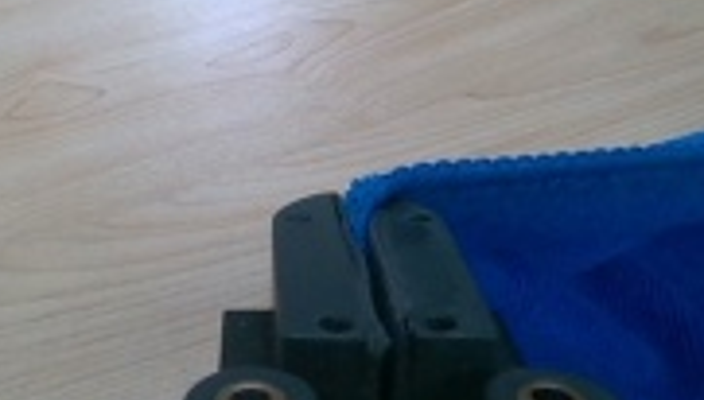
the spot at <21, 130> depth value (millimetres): 248
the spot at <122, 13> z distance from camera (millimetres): 294
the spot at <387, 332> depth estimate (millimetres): 87
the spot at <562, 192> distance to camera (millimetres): 164
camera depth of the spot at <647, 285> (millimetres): 235
